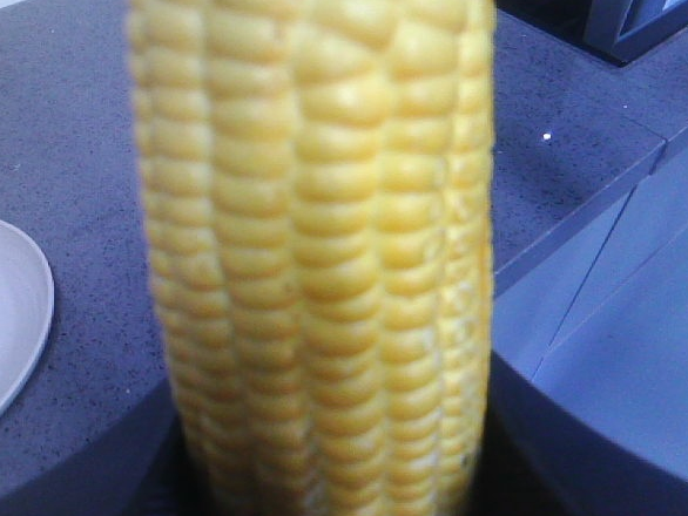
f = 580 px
Question: What is the distance between the camera and the spot at x=614, y=359? No need to be exact. Write numbers in words.
Answer: One hundred thirty-six centimetres.

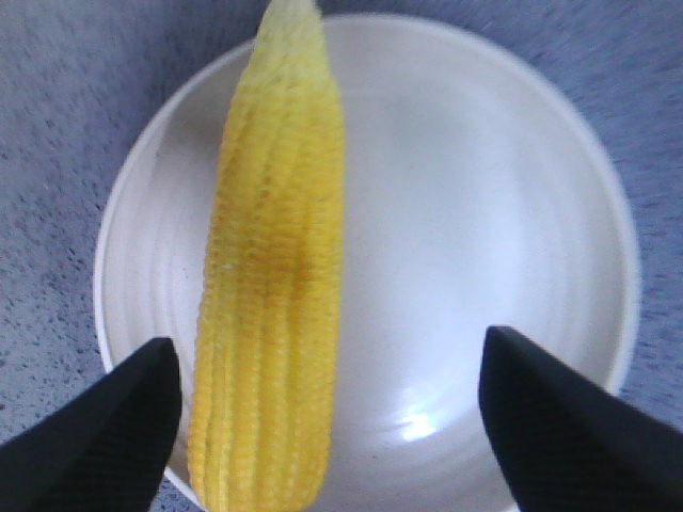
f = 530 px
Question: What is the distance between the camera and the spot at x=447, y=290? No need to be exact. Write numbers in words.
Answer: Twenty-one centimetres.

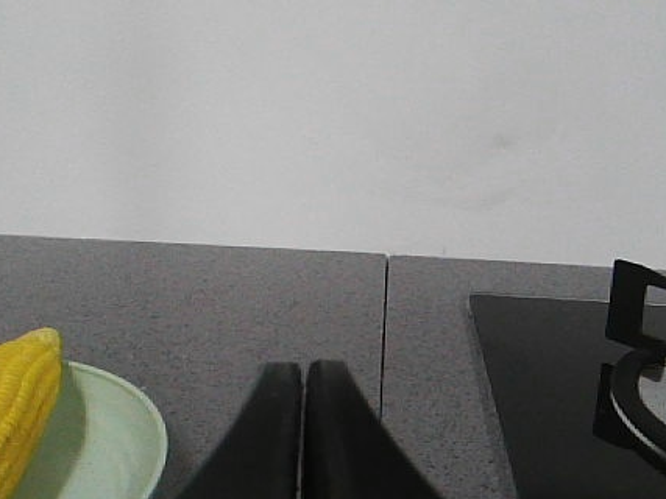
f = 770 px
Question: What is the distance between the camera and the spot at x=144, y=38? No need to be exact. Write numbers in words.
Answer: Sixty-two centimetres.

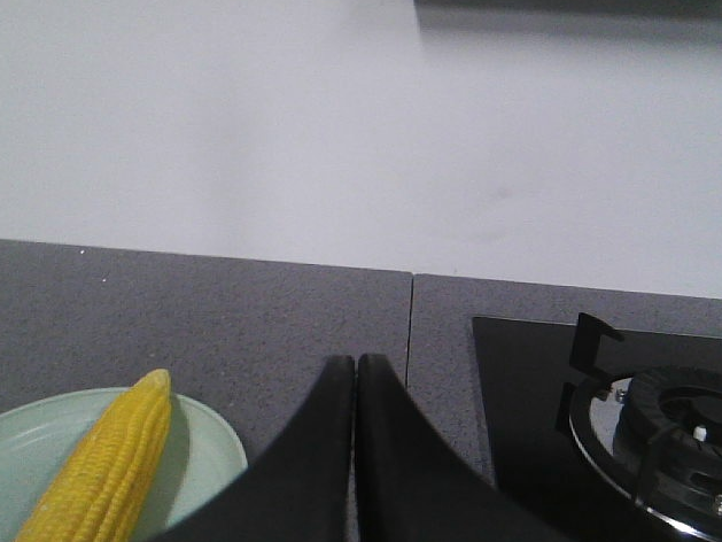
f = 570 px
Question: What is the distance between the camera and the spot at x=8, y=134? No need to be exact. Write numbers in words.
Answer: Sixty-three centimetres.

